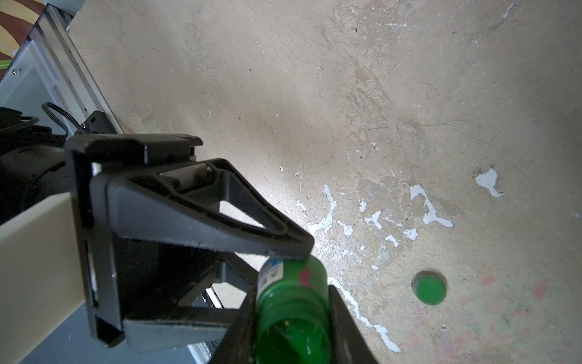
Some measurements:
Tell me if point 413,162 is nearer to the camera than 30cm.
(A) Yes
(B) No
A
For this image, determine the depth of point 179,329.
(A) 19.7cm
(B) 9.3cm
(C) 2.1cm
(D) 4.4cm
B
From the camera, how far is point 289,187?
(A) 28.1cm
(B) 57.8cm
A
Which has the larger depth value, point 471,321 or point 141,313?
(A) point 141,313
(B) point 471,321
B
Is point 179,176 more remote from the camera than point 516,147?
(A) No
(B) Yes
A
